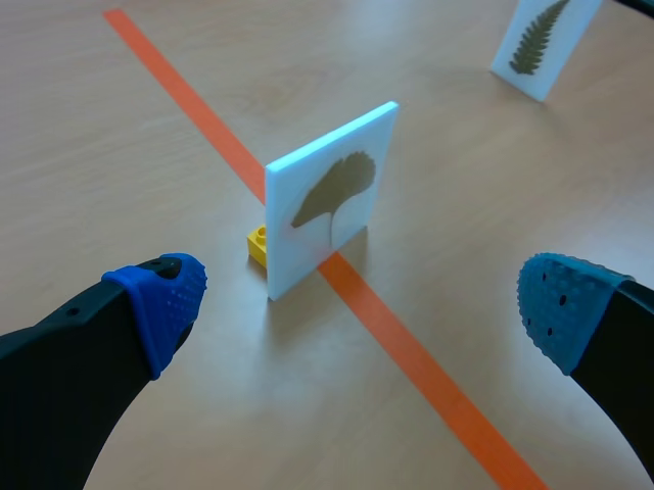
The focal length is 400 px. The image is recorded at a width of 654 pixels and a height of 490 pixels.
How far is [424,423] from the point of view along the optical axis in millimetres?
206

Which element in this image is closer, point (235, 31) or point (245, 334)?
point (245, 334)

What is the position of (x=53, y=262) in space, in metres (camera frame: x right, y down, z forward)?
(-0.162, 0.006, 0.233)

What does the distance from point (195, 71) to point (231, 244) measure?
6.91 inches

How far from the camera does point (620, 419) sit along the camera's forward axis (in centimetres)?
8.1

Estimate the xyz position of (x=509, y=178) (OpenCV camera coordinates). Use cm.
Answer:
(13.5, -5.7, 30.3)

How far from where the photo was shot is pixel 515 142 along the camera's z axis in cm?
32.4

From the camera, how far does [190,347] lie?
215 mm

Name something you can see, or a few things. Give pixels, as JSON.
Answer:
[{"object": "brick", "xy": [259, 242]}]

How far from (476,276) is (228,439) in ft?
0.566

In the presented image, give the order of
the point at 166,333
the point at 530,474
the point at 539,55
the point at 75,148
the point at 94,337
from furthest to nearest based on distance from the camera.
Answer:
1. the point at 539,55
2. the point at 75,148
3. the point at 530,474
4. the point at 166,333
5. the point at 94,337

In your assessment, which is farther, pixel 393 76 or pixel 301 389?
pixel 393 76

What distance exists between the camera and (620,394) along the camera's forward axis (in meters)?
0.080

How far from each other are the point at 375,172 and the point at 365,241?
52 millimetres

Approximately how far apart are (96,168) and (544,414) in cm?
31.5

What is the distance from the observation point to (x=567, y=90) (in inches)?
14.49

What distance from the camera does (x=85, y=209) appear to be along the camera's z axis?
25.3 centimetres

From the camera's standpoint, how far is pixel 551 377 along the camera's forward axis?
0.738ft
